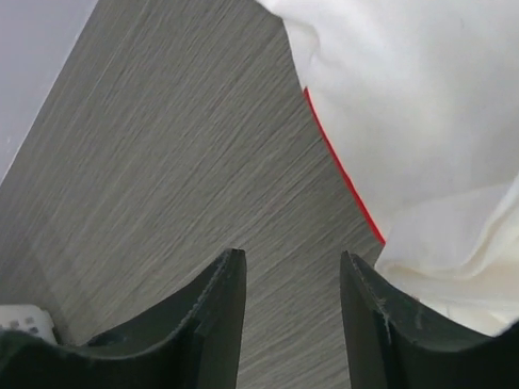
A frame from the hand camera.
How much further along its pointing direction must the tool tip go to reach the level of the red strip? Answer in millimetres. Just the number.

61

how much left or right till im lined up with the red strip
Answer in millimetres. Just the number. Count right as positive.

26

